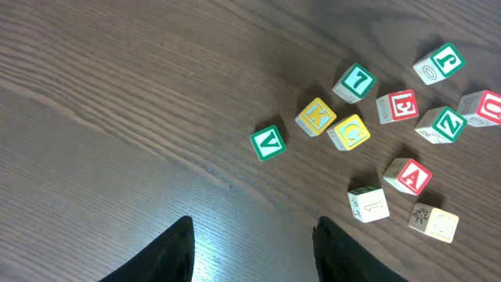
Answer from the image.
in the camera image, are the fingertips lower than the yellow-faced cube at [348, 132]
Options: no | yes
yes
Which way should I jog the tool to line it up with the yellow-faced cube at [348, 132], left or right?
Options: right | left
right
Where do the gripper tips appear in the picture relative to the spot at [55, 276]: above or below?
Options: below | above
above
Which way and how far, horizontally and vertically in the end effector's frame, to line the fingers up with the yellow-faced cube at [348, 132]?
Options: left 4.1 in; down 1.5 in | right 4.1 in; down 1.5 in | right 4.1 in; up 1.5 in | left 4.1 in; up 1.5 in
right 4.1 in; down 1.5 in
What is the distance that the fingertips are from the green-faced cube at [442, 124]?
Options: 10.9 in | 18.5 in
10.9 in
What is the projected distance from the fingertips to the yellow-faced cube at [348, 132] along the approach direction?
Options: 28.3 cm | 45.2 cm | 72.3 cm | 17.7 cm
17.7 cm
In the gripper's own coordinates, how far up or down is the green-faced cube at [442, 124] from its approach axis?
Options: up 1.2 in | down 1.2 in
down 1.2 in
